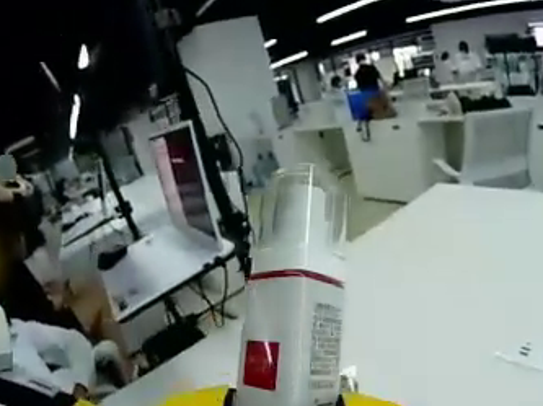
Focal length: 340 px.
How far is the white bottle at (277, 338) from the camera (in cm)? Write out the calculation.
True size ~ 3.1 cm
Edges: (242, 336), (342, 343)
Apparent size = sqrt((342 - 242)**2 + (343 - 336)**2) = 100 px
Depth = focal length * true size / apparent size = 340 * 3.1 / 100 = 10.5 cm
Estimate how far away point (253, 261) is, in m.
0.11
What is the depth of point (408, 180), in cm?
269.4
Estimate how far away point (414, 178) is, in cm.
261.7
